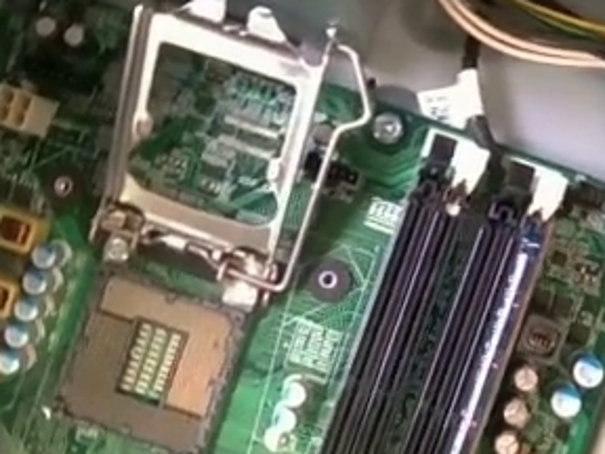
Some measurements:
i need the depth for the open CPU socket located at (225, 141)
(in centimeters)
22.7 cm
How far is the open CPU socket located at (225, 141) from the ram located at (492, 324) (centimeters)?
8.6 cm
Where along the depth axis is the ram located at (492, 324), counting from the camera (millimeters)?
210 mm
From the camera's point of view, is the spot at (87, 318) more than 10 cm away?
yes
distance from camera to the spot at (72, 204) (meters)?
0.231 m
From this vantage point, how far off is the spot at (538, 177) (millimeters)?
202 mm
